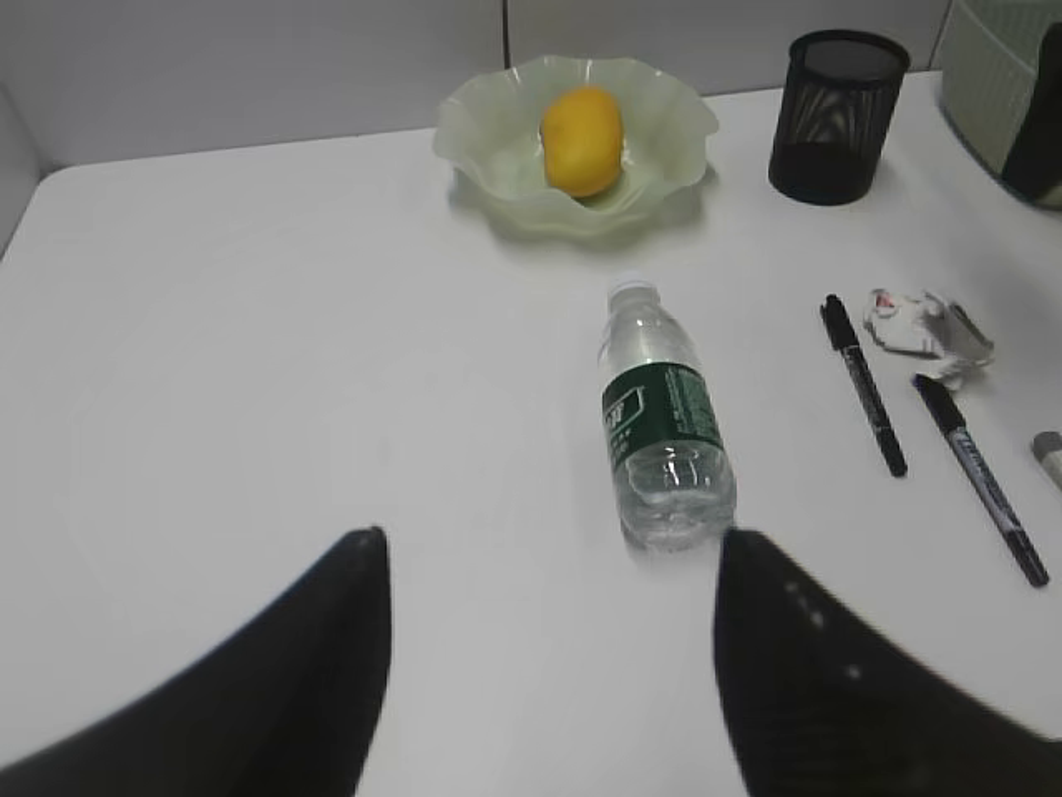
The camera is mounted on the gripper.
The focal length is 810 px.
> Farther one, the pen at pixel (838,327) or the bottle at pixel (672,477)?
pen
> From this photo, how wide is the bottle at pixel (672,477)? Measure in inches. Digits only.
2.2
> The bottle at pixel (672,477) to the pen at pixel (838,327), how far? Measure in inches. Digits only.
7.7
